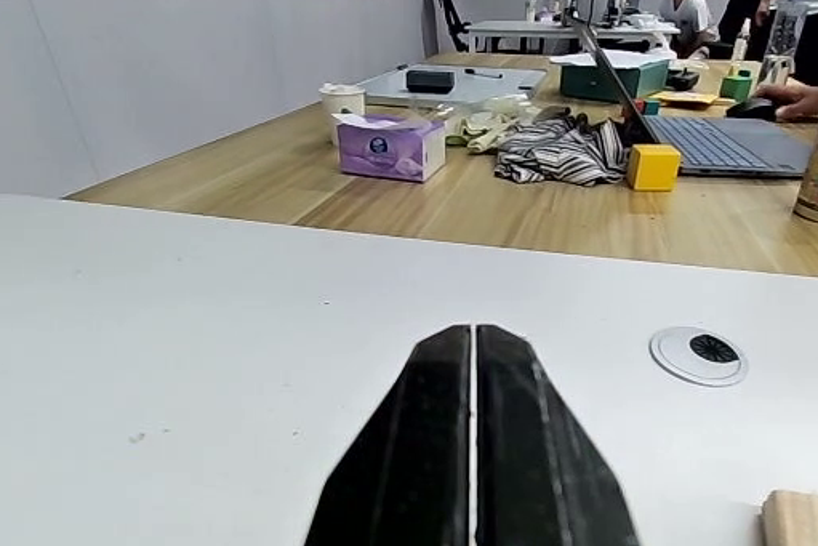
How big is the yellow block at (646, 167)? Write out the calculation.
Actual span ≈ 5.4 cm
Edge pixels: (629, 167), (677, 167)
Span in pixels = 677 - 629 = 48 px
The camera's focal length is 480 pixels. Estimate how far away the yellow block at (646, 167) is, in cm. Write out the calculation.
Depth = focal length * actual span / span in pixels = 480 * 5.4 / 48 = 54.0 cm
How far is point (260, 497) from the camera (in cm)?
22.8
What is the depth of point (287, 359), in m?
0.307
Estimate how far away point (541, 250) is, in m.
0.446
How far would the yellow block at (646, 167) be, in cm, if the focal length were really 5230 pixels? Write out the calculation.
Depth = focal length * actual span / span in pixels = 5230 * 5.4 / 48 = 588.4 cm
